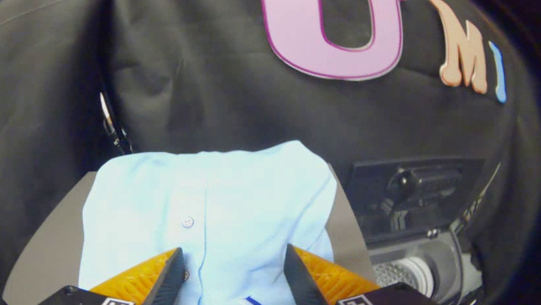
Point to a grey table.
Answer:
(43,254)

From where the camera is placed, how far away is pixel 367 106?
0.408 m

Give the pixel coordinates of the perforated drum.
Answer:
(399,274)

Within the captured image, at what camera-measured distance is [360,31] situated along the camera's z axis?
0.314 m

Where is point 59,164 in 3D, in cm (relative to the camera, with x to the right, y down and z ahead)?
(-37.5, 1.3, 24.4)

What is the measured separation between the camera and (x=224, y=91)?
0.403 m

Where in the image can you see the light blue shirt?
(206, 222)

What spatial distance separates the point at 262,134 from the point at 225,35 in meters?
0.247

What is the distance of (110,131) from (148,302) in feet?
1.462

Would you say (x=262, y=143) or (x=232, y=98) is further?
(x=262, y=143)

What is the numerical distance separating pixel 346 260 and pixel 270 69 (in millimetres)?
366

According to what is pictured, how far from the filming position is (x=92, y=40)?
0.770 ft

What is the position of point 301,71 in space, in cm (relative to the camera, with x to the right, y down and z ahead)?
(6.3, -17.5, 37.6)

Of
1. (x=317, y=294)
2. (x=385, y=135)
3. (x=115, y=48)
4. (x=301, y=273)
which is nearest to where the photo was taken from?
(x=317, y=294)

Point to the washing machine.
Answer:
(419,254)

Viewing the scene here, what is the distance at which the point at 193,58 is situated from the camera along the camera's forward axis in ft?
1.161

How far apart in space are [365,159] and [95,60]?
25.18 inches

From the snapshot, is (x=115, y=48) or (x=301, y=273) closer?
(x=301, y=273)

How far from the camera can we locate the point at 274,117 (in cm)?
43.8

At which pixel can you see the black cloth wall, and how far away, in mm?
[180, 58], 348 mm

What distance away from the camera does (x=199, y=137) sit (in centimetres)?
45.3

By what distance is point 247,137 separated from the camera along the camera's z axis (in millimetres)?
466

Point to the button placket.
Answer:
[187,248]
